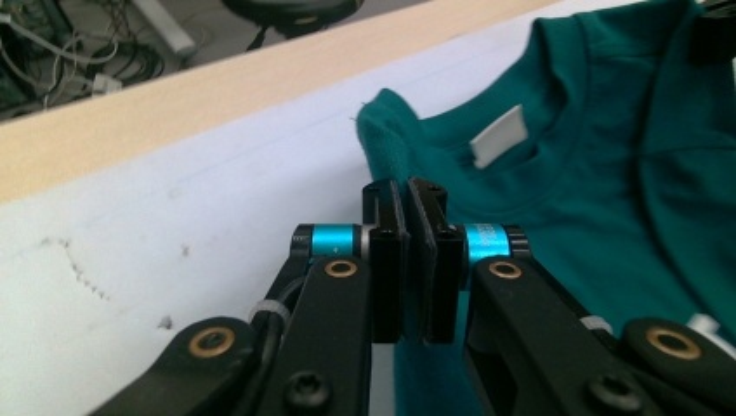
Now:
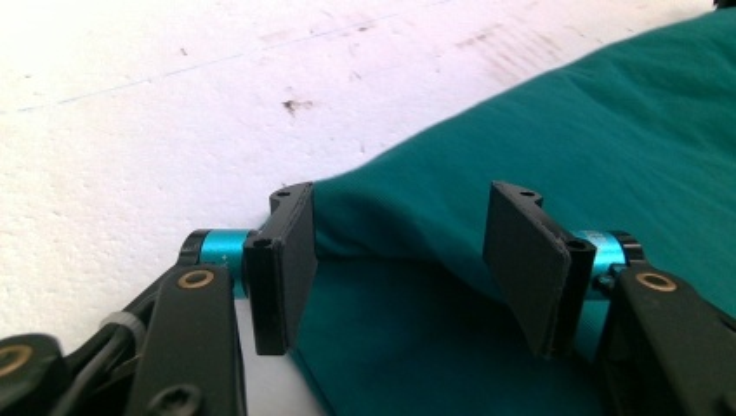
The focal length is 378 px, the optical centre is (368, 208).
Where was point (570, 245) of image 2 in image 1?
on the gripper
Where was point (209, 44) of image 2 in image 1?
out of view
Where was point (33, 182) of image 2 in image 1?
out of view
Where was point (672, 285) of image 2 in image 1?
on the gripper
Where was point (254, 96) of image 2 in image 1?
out of view
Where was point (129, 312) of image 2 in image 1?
on the gripper
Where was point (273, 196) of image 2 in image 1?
on the gripper
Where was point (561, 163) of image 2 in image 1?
out of view
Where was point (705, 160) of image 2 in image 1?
out of view
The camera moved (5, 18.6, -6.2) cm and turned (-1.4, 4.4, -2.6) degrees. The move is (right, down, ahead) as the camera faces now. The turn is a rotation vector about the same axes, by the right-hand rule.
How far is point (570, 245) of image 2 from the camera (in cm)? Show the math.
Same point in image 1: it moves with the camera, so can't triangulate
Estimated depth: about 7.6 cm
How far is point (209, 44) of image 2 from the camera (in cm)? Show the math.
Same point in image 1: out of view, so can't triangulate
Estimated depth: about 18.3 cm
